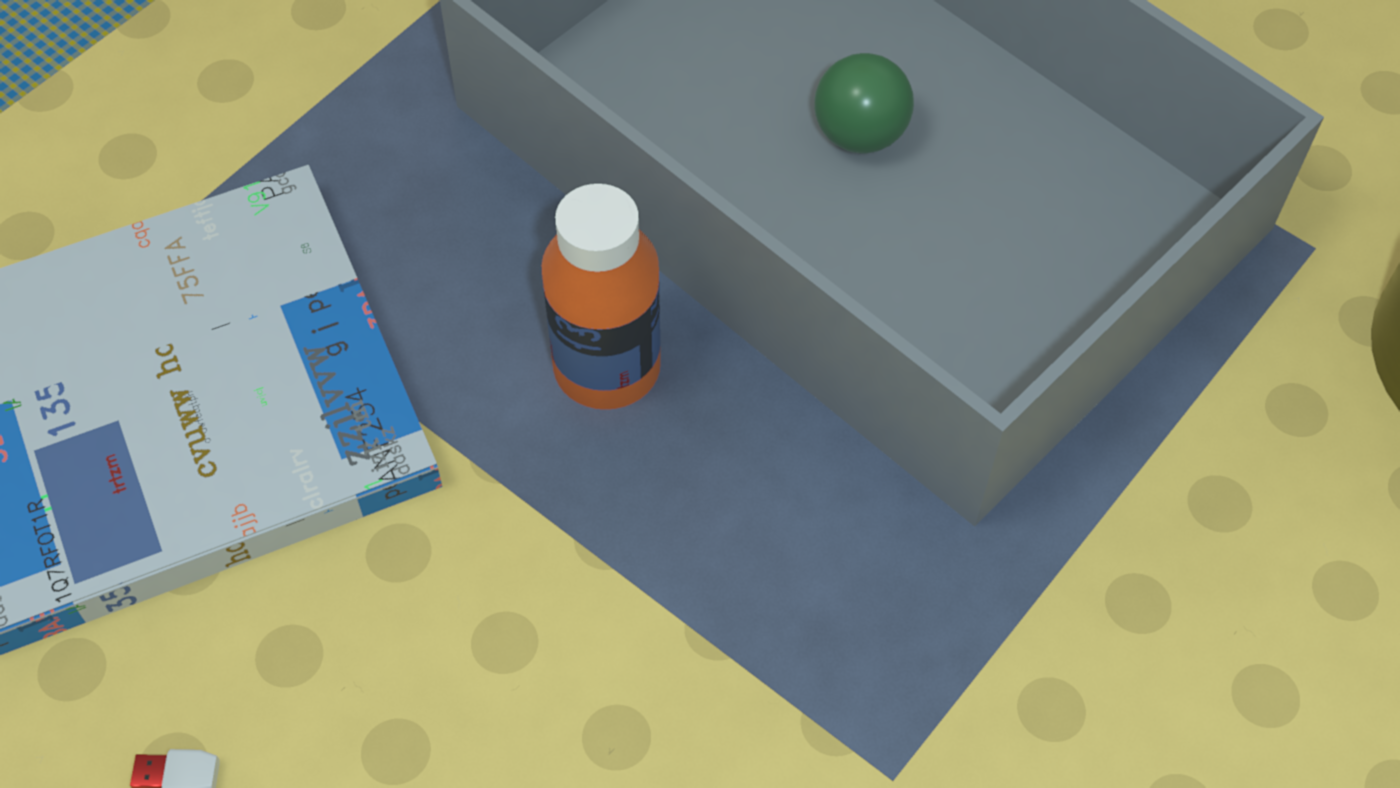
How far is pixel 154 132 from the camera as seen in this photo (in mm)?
828

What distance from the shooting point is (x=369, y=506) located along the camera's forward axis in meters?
0.726

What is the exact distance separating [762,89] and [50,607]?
0.374m

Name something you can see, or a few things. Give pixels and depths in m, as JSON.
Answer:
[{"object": "bottle", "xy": [602, 299], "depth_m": 0.692}]

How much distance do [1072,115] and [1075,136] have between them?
12 mm

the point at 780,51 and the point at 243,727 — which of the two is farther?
the point at 780,51

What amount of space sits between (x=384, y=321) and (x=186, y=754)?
19.8cm

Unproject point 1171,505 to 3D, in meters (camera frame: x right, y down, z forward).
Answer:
(0.185, 0.044, 0.736)

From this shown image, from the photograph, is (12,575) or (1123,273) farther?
(1123,273)

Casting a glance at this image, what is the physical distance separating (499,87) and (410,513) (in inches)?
7.38

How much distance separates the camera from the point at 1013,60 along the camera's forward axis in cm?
84.8

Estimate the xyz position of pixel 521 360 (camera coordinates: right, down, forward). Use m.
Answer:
(-0.073, -0.014, 0.768)

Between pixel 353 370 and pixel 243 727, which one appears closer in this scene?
pixel 243 727

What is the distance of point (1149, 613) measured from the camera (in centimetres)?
71.2

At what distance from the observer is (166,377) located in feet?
2.434

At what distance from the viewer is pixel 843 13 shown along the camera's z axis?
33.93 inches

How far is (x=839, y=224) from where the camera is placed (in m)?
0.800

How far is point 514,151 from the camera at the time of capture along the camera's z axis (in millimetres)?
822
